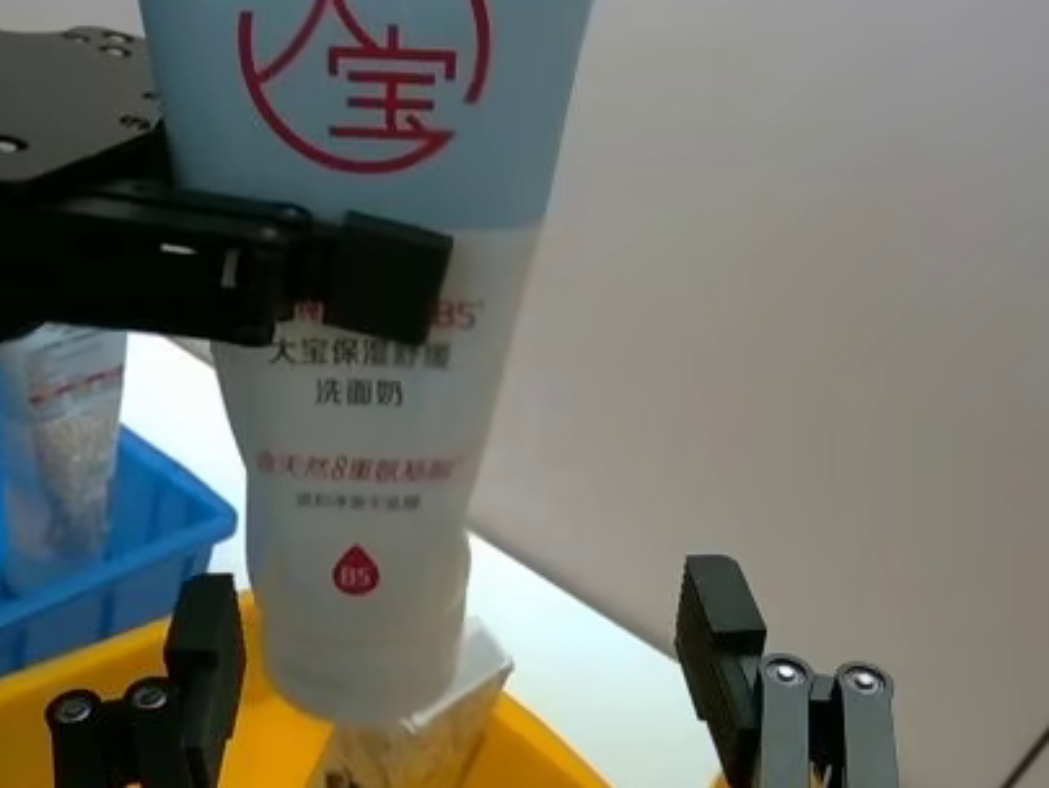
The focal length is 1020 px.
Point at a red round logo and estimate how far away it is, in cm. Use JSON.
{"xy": [392, 63], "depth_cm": 13.3}
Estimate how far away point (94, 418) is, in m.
0.444
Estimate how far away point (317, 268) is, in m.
0.144
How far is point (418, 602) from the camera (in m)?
0.194
